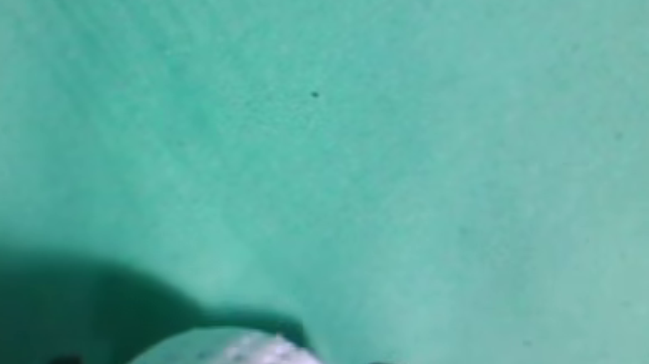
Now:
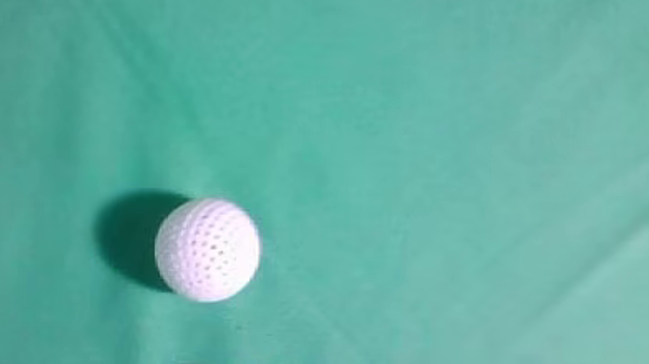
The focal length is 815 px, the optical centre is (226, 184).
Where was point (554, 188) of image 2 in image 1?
out of view
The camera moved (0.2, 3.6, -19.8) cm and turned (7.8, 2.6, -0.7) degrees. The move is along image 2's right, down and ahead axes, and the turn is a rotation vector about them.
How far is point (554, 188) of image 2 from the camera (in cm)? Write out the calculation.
In image 1: out of view, so can't triangulate
Depth by eye: about 35.3 cm
